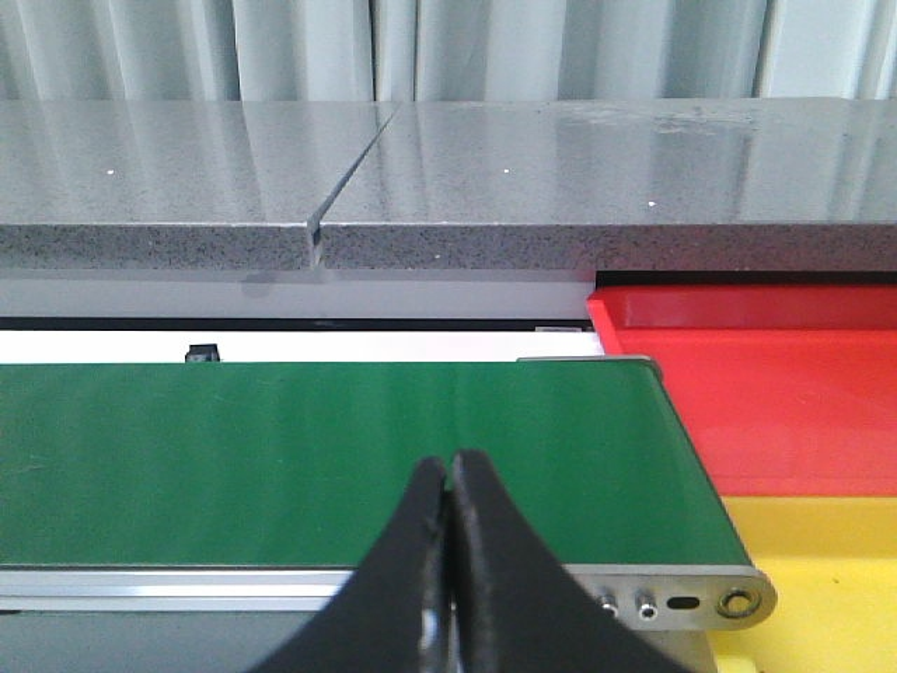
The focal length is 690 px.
Question: Gripper needs to go left or right to reach the red tray seen at (779, 375)?
Answer: Right

Question: How far forward must the end effector still travel before its fingertips draw even with the red tray seen at (779, 375)?
Answer: 0.355 meters

